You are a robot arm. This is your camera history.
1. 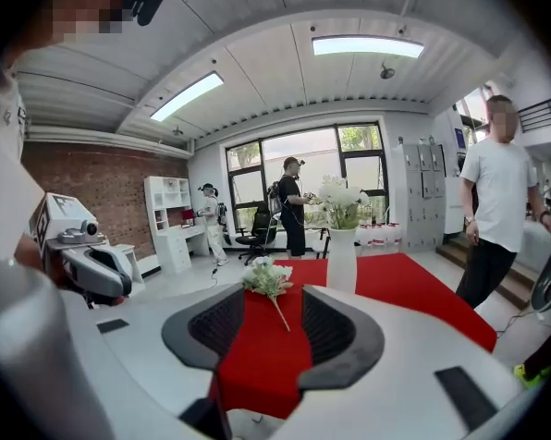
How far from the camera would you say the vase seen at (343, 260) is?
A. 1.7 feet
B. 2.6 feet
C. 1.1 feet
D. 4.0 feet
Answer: C. 1.1 feet
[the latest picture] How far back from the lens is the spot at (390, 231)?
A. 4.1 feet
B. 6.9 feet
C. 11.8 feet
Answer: B. 6.9 feet
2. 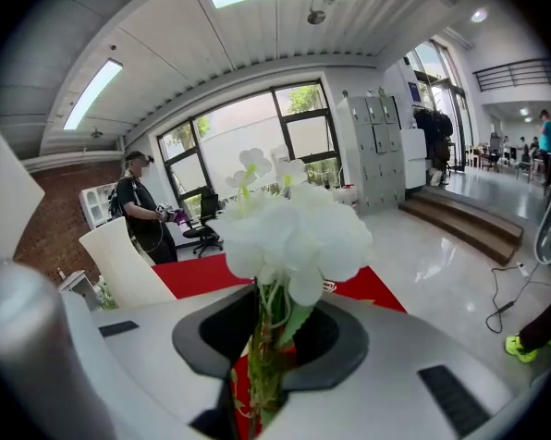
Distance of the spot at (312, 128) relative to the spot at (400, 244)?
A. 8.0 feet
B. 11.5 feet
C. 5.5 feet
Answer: A. 8.0 feet
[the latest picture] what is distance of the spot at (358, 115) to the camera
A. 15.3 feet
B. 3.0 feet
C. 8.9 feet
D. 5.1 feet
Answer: D. 5.1 feet
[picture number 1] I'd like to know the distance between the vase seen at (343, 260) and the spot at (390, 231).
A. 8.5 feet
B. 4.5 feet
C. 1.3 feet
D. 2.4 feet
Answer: A. 8.5 feet
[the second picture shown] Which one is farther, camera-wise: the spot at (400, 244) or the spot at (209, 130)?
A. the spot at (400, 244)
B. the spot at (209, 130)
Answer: B. the spot at (209, 130)
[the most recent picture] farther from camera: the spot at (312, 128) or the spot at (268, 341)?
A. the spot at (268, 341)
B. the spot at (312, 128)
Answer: B. the spot at (312, 128)
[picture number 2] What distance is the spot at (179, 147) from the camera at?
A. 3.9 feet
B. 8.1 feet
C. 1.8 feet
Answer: B. 8.1 feet
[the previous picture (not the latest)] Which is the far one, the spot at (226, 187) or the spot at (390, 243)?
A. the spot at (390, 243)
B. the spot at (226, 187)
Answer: B. the spot at (226, 187)
